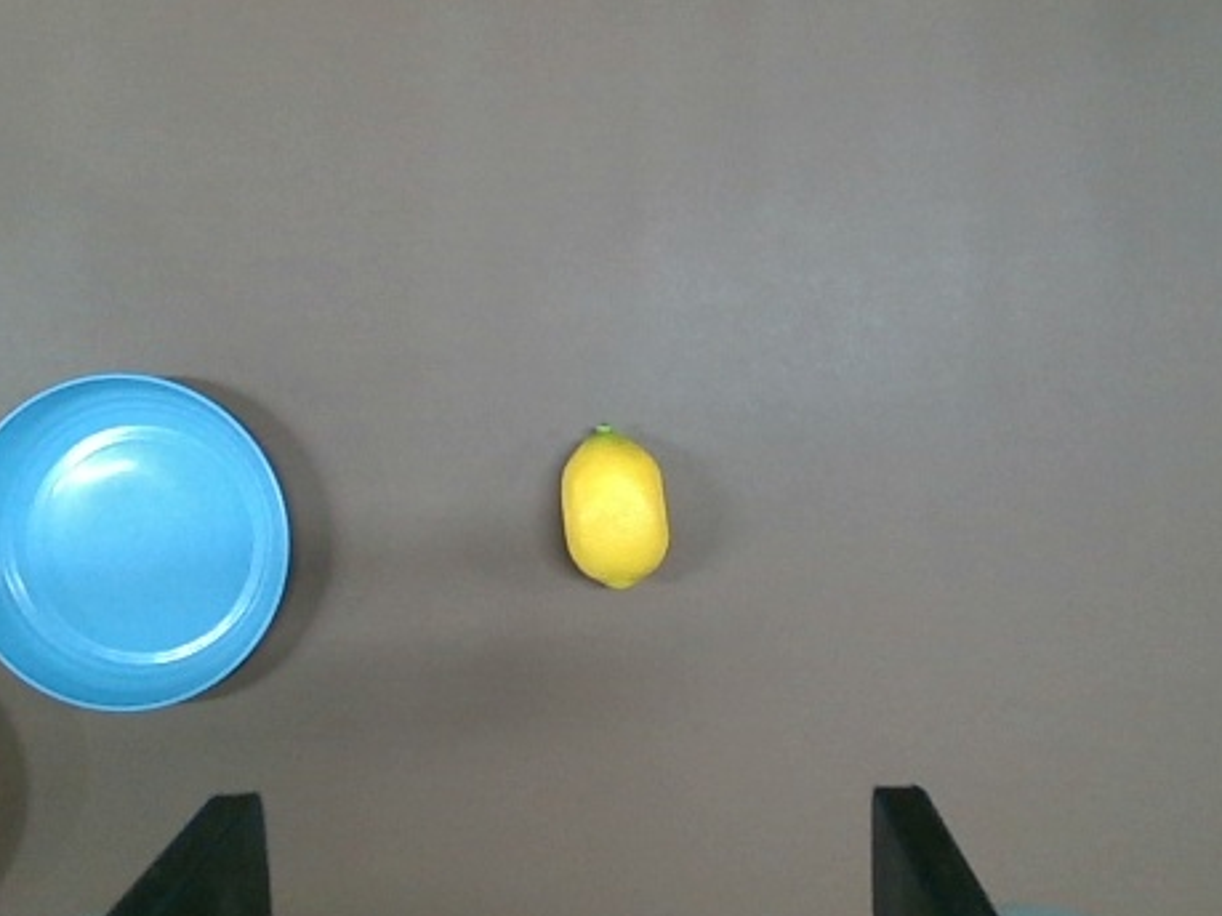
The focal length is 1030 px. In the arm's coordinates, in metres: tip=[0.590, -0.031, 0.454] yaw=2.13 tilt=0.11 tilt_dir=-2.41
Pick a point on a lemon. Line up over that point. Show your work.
Lemon: pixel (613, 483)
Where the gripper would land: (627, 532)
Gap right in the image ~ -0.007 m
Gap up in the image ~ 0.027 m
Image right, in the arm's axes = (cos(yaw), sin(yaw)) = (cos(2.13), sin(2.13)) = (-0.531, 0.848)
Image up, in the arm's axes = (-sin(yaw), cos(yaw)) = (-0.848, -0.531)
Move = gap right * image right + gap up * image up = -0.007 * (-0.531, 0.848) + 0.027 * (-0.848, -0.531) = (-0.019, -0.020) m
New position = tip + move = (0.590, -0.031) + (-0.019, -0.020) = (0.571, -0.051) m
Length of the move = sqrt((-0.019)**2 + (-0.020)**2) = 0.028 m
Lined up before moving (within 0.02 m)? 0.028 >= 0.02, so no
